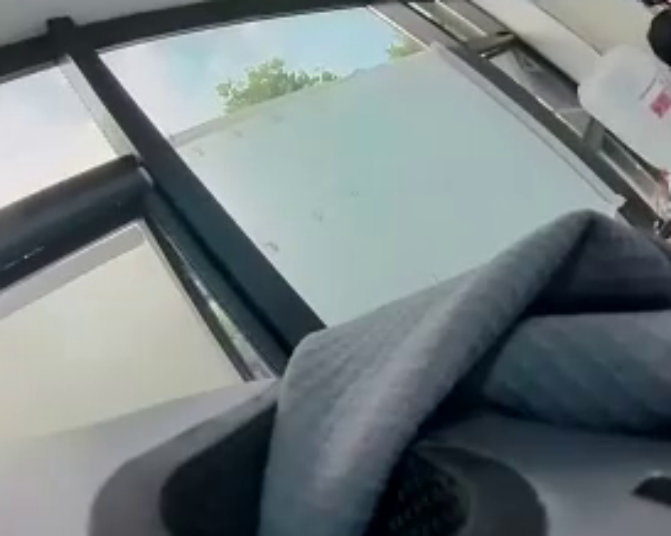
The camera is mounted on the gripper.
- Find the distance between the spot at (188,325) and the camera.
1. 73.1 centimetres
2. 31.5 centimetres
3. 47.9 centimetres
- 1
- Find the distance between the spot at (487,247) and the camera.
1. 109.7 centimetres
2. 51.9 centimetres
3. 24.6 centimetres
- 1
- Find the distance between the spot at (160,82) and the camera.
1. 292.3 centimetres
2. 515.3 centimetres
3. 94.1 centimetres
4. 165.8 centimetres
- 3
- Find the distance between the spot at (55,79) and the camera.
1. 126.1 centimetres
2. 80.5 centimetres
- 2
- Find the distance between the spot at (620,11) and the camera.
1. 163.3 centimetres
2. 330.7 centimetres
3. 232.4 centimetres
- 1
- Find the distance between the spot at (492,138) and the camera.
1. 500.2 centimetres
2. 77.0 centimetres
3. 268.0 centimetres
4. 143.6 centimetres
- 4
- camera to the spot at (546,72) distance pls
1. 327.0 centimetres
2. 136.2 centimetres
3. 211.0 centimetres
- 3
